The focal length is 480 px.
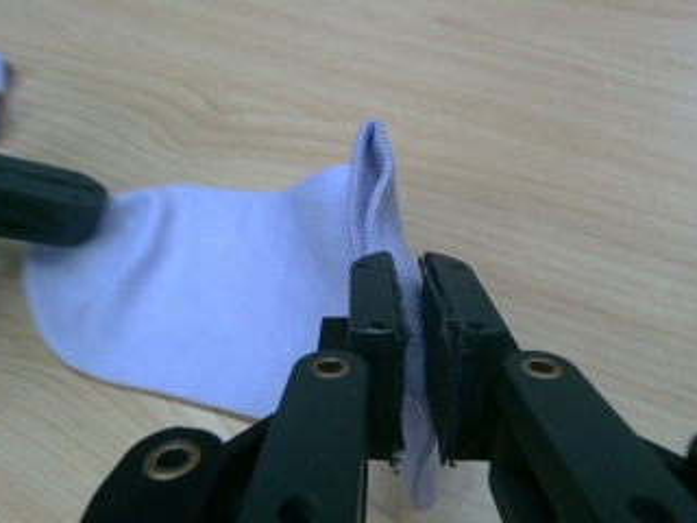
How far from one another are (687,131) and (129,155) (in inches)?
9.49

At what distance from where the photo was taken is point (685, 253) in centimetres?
16.0

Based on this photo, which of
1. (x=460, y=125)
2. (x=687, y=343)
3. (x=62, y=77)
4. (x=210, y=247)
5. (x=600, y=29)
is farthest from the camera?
(x=62, y=77)

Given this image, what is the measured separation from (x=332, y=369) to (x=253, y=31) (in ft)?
0.803

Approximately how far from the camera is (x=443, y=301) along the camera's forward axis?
0.285 ft

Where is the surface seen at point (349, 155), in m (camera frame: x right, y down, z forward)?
(0.001, -0.045, 0.203)

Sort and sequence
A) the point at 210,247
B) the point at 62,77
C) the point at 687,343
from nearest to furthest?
the point at 687,343, the point at 210,247, the point at 62,77

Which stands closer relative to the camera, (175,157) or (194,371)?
(194,371)

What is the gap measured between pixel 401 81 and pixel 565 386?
0.632 feet

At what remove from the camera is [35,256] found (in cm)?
18.3

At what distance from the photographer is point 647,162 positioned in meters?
0.183

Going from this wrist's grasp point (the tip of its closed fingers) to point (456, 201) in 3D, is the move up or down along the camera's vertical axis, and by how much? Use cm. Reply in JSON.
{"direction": "up", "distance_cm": 3.0}

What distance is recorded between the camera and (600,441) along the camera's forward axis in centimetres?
5.3

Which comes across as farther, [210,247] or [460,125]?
[460,125]

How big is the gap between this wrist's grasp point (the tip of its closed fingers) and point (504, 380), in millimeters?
46

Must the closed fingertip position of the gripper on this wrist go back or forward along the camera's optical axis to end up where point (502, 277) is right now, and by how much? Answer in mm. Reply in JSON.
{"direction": "forward", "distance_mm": 50}

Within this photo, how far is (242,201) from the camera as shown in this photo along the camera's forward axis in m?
0.193

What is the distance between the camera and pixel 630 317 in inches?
5.87

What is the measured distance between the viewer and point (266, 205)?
0.622 ft

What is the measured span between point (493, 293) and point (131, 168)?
0.532 ft

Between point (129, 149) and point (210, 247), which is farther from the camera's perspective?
point (129, 149)

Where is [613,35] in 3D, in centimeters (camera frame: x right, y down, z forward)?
(13.2, -11.3, 23.0)

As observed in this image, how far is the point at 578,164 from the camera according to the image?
187 mm

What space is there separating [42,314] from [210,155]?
9.1cm

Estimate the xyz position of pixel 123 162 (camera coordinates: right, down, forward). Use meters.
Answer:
(-0.100, -0.044, 0.215)

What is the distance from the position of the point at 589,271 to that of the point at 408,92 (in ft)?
0.382

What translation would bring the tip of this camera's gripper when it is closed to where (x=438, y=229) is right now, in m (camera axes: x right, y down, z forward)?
(0.021, -0.018, 0.064)
